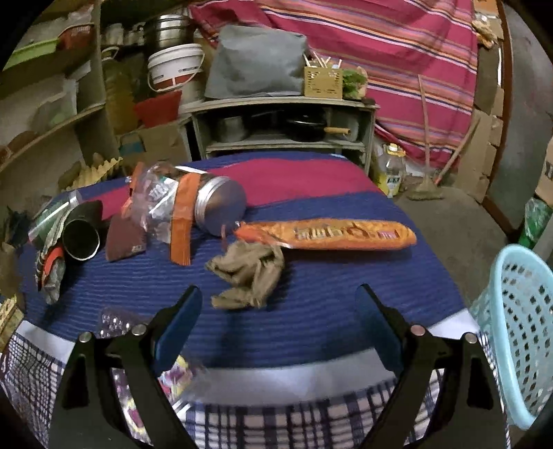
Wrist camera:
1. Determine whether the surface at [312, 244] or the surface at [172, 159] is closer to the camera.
surface at [312, 244]
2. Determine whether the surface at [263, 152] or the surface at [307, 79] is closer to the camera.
surface at [263, 152]
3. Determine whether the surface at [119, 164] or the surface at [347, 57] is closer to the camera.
surface at [119, 164]
